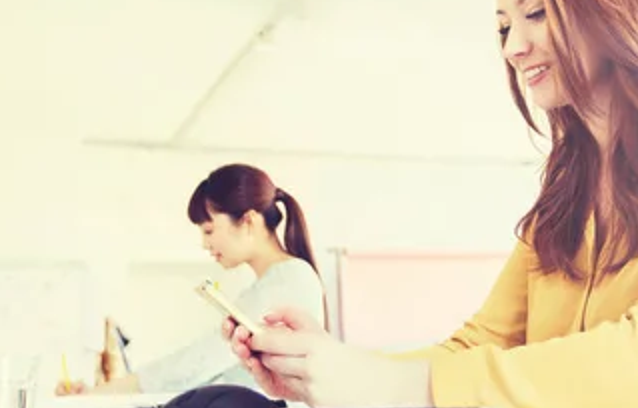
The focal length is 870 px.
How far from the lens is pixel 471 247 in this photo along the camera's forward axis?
289 inches

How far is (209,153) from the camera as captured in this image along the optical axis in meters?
6.76

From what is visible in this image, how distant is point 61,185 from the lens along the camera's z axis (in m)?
6.40

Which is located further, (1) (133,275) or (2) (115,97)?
(1) (133,275)

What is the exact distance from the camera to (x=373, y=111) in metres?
5.99

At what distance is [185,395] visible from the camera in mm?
887

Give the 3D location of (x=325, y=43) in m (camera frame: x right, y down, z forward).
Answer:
(0.03, -0.90, 4.82)

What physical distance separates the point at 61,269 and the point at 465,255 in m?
3.14

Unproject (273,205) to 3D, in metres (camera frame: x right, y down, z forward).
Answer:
(-0.14, 0.00, 2.78)

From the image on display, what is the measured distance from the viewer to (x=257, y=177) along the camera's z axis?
2.81 meters

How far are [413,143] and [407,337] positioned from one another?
1.53 meters

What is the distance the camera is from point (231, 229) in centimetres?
273

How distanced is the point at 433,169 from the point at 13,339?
3.41 metres

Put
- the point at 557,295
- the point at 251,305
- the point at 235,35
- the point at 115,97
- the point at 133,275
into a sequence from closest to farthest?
the point at 557,295 < the point at 251,305 < the point at 235,35 < the point at 115,97 < the point at 133,275

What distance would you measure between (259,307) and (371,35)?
8.95ft

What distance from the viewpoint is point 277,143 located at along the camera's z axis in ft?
22.0

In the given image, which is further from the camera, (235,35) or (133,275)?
(133,275)

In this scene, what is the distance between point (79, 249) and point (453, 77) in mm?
2930

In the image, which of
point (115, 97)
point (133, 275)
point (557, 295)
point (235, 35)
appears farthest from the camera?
point (133, 275)

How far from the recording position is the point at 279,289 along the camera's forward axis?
93.0 inches

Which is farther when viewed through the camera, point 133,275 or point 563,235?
point 133,275

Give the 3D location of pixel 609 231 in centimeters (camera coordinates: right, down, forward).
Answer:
(36, 3, 105)

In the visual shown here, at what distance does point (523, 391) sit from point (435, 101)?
5134 millimetres
